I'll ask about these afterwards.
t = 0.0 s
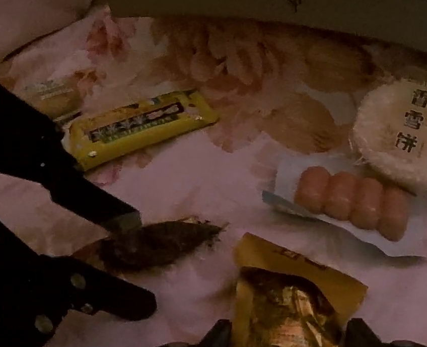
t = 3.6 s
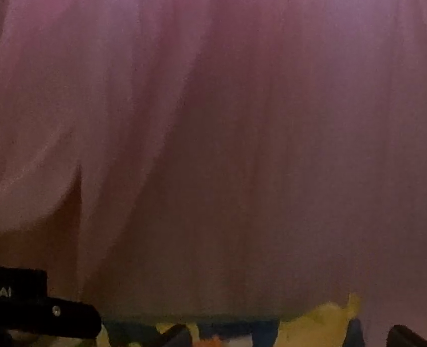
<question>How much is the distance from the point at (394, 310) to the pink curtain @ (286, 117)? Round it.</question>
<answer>12 inches</answer>
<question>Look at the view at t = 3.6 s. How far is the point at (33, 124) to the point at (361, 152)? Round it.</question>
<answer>18 inches</answer>
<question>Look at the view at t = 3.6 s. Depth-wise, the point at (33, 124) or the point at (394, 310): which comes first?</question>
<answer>The point at (394, 310)</answer>
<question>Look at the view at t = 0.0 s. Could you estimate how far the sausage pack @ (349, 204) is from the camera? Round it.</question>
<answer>7 inches</answer>
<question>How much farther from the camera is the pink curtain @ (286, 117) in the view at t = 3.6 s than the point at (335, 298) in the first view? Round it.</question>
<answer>13 inches</answer>
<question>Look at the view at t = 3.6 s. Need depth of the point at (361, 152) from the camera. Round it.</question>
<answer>17 inches</answer>
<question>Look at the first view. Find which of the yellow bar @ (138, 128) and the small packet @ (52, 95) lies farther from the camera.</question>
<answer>The small packet</answer>
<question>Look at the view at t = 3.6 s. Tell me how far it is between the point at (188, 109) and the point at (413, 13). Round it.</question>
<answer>13 inches</answer>
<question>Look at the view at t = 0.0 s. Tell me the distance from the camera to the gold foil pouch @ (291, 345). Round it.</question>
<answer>5 inches</answer>
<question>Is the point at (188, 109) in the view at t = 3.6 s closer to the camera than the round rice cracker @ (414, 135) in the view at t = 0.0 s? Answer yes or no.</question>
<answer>No</answer>
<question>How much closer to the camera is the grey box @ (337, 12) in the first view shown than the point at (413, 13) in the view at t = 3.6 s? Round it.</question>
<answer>8 inches</answer>
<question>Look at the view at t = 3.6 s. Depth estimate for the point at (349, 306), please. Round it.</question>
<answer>14 inches</answer>
